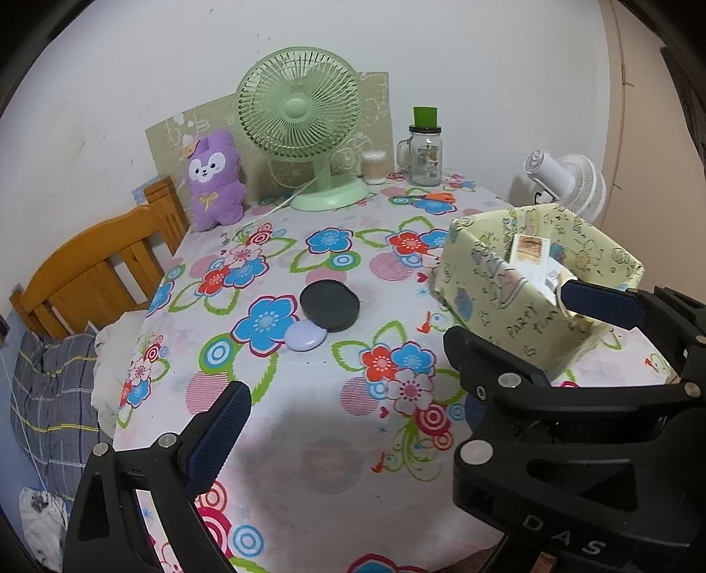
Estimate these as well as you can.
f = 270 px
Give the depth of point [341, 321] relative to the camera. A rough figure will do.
It's about 27 cm away.
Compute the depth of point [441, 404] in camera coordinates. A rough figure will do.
The camera is 21 cm from point [441, 404].
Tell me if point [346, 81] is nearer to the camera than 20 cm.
No.
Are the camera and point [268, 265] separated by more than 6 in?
Yes.
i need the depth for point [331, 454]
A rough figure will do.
Looks like 19 cm.
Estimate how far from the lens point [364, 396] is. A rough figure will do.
Point [364, 396] sits about 23 cm away.
